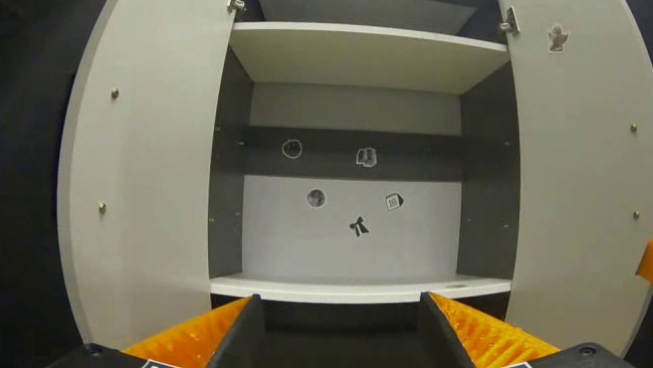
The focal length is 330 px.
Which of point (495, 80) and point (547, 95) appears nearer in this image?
point (547, 95)

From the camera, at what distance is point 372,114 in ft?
2.37

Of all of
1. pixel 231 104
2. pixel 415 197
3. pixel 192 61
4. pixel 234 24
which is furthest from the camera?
pixel 415 197

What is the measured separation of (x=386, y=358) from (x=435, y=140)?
1.877 ft

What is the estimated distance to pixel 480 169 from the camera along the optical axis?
61.2cm

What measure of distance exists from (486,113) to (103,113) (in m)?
0.63

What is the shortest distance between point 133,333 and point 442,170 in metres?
0.71

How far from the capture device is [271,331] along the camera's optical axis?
26.88 inches

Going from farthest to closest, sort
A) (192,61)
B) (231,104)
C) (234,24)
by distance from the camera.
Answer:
(231,104) > (234,24) > (192,61)

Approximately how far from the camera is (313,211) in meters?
0.73

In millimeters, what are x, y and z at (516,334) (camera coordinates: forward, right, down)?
(94, 70, 67)

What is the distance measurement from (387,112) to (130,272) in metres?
0.65

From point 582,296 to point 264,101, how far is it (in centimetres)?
73.7

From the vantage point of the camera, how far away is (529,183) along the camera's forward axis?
0.41 m

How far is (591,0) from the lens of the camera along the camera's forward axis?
8.27 inches

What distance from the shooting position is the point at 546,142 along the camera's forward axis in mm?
360

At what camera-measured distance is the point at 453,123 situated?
72.4 centimetres

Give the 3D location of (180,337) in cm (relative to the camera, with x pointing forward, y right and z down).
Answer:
(10.5, -5.9, 7.0)

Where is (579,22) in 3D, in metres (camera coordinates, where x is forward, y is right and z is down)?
(0.245, 0.298, -0.213)

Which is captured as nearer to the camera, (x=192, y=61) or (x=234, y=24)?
(x=192, y=61)

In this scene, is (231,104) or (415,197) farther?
(415,197)

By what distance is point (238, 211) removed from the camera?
69.1 cm

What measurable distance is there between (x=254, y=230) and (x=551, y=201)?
61.2 cm
